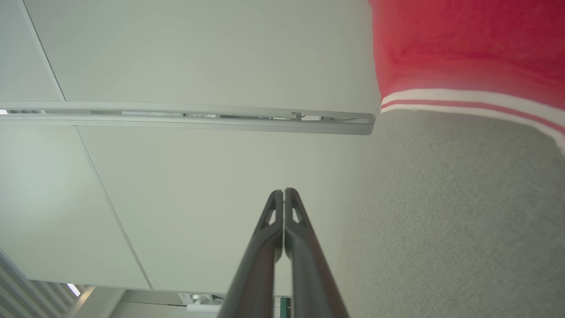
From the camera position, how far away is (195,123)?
720mm

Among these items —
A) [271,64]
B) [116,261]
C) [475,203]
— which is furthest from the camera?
[116,261]

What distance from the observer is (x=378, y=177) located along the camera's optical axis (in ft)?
1.04

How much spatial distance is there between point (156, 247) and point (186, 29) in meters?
0.91

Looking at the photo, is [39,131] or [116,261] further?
[116,261]

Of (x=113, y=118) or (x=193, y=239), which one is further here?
(x=193, y=239)

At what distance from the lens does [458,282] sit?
0.16 meters

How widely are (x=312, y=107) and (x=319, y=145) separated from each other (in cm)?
13.1

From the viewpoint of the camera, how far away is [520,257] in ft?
0.40

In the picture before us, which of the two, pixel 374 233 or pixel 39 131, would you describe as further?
pixel 39 131

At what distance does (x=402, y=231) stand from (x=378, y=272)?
0.09m

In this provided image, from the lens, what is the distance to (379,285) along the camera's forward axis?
0.29 m

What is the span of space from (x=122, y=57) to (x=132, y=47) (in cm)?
4.8

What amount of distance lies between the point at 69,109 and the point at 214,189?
540 millimetres

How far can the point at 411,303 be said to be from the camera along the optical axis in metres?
0.22

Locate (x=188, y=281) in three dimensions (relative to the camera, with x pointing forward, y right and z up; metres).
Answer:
(1.131, -0.495, -0.547)

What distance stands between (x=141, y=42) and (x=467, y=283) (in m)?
0.84

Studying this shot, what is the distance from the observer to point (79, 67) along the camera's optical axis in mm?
640

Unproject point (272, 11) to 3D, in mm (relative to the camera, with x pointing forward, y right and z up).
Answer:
(567, -28, 436)

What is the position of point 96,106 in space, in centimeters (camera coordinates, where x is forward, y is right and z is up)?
(69.4, -60.9, 23.1)

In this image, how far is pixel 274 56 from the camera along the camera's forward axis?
0.62 m

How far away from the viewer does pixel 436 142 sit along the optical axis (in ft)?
0.65

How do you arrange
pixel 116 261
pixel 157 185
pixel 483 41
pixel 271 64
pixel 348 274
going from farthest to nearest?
1. pixel 116 261
2. pixel 157 185
3. pixel 271 64
4. pixel 348 274
5. pixel 483 41
